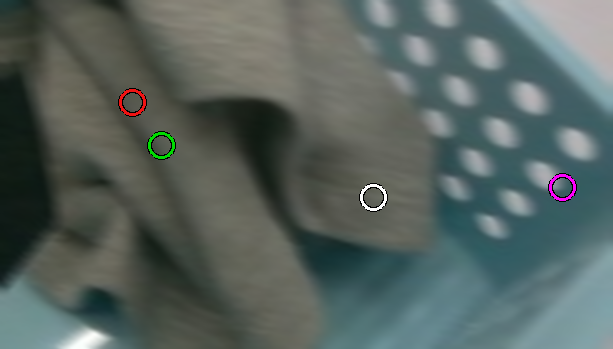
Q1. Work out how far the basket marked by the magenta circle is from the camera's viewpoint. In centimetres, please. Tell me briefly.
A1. It's roughly 16.5 cm from the lens.

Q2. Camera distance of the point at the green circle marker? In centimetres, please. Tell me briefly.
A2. Somewhere near 16.7 cm.

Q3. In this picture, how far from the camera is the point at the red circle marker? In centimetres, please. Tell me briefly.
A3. Around 17.4 cm.

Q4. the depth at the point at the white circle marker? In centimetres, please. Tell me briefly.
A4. Roughly 17.6 cm.

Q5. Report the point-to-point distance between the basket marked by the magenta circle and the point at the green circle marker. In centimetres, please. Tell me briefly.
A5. It comes to 9.5 cm.

